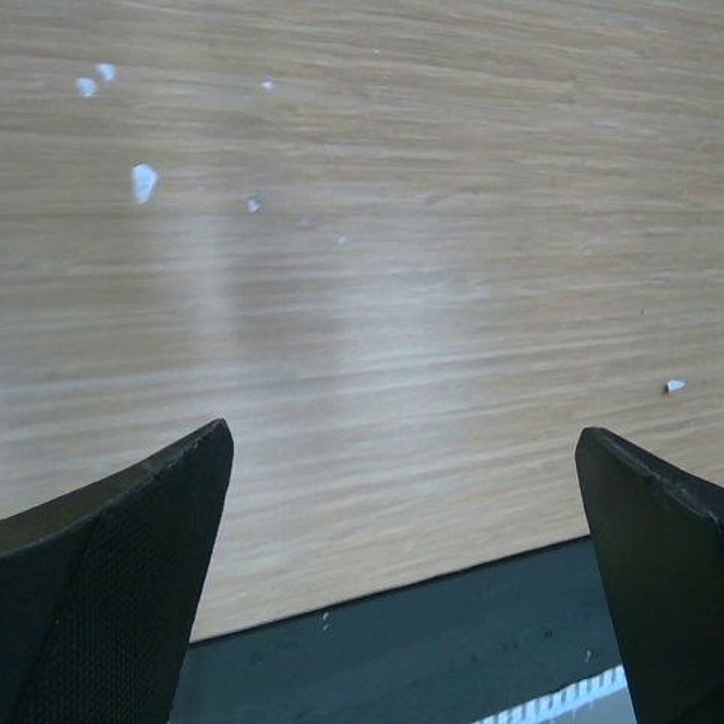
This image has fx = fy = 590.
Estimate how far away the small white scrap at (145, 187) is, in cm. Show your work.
True size: about 1.6 cm
Edges: (145, 165), (145, 202)
Size in the image = 202 - 165 = 37 px
Depth = focal length * true size / size in the image = 590 * 1.6 / 37 = 25.5 cm
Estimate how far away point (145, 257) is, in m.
0.257
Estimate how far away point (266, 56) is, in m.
0.264
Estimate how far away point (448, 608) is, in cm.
35.5
